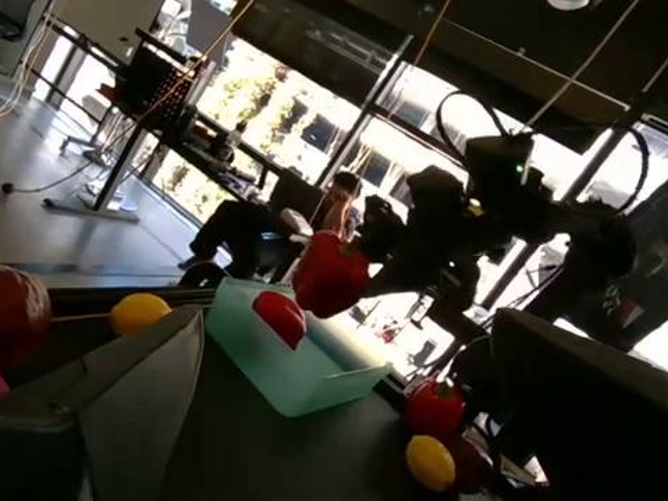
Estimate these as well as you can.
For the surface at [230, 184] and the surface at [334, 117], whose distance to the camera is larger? surface at [334, 117]
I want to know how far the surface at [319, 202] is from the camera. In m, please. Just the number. 2.33
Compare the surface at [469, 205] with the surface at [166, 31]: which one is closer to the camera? surface at [469, 205]
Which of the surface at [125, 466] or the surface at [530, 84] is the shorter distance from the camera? surface at [125, 466]
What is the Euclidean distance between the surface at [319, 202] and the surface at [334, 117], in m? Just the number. 1.29
